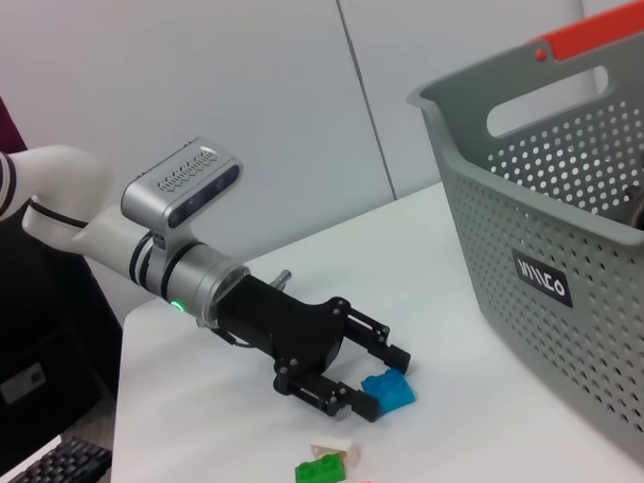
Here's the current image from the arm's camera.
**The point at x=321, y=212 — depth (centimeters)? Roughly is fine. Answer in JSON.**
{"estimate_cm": 86}

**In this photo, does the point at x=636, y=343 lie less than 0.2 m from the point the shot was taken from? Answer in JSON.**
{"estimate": false}

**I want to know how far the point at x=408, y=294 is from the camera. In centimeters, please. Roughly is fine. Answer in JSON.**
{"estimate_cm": 62}

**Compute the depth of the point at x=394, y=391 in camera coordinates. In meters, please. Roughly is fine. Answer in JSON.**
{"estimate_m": 0.47}

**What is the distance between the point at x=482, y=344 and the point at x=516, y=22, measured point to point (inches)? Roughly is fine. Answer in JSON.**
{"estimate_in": 20}

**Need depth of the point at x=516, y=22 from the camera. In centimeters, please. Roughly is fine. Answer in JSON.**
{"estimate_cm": 84}

